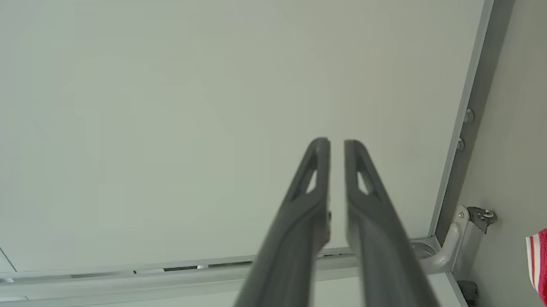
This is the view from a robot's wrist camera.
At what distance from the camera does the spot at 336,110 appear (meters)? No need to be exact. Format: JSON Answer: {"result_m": 0.77}
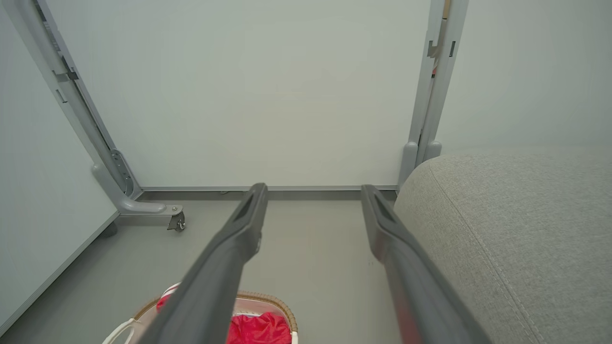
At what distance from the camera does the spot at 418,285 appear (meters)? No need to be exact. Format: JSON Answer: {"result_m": 0.06}
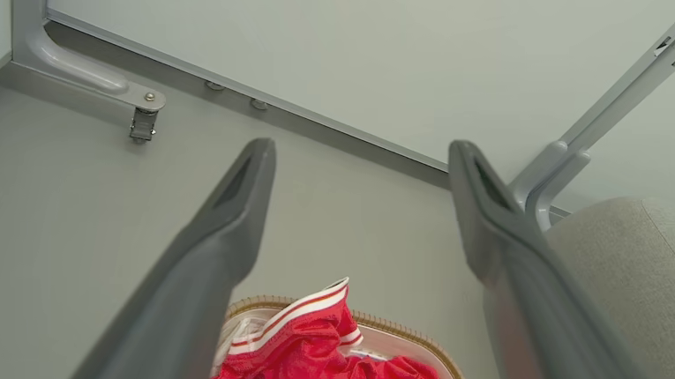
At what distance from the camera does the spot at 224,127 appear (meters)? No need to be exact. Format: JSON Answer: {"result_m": 0.79}
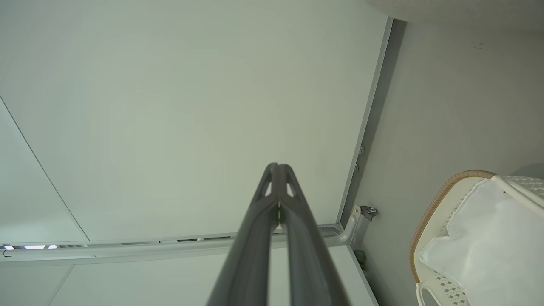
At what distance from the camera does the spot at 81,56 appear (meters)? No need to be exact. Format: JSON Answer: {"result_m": 0.56}
